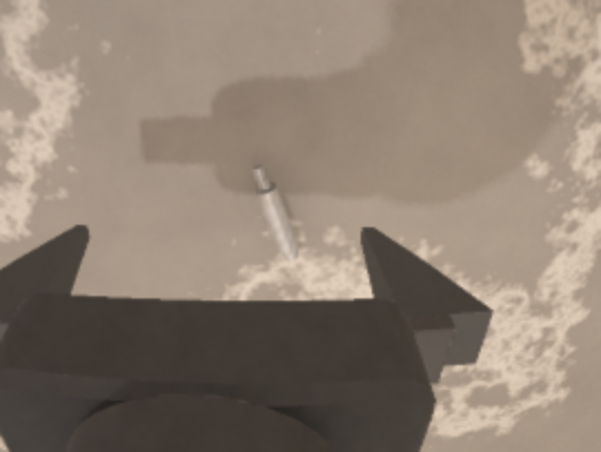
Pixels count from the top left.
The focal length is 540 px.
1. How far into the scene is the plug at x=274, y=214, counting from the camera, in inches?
9.2 in
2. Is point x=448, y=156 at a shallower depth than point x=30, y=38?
No
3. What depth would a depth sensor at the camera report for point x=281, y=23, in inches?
7.8 in
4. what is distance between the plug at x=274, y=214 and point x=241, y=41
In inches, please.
3.0 in
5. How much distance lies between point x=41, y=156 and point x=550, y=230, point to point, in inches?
9.9 in
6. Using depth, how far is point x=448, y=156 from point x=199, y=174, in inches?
4.4 in
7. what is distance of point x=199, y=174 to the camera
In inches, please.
9.1 in
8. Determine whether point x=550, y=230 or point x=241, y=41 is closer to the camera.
Point x=241, y=41
